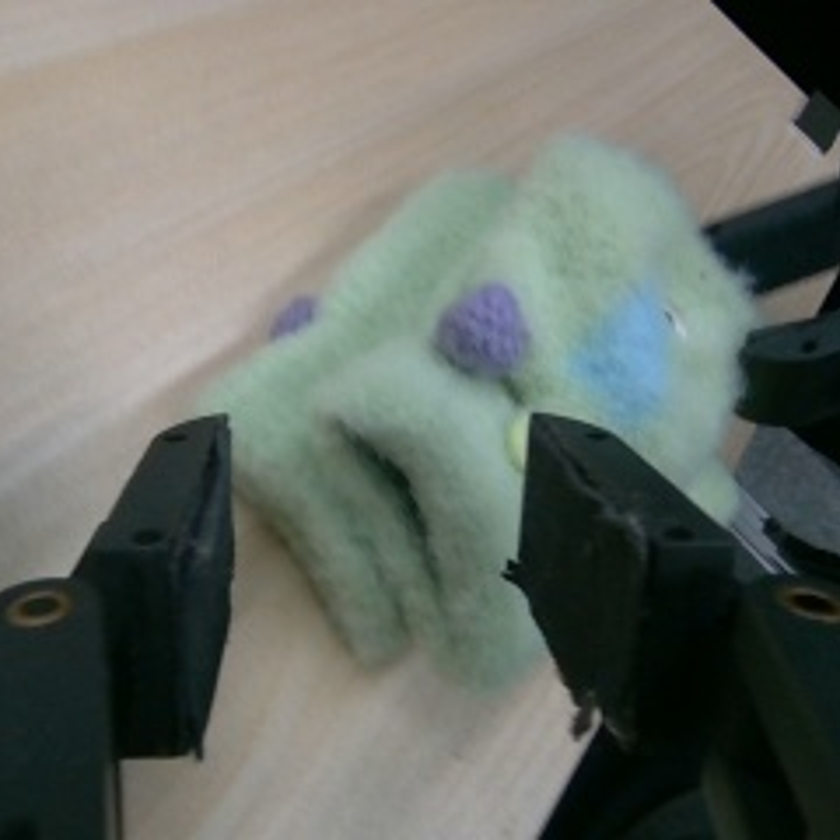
1. To pick up the purple bump, how wide is it across (millimeters)?
About 15 mm
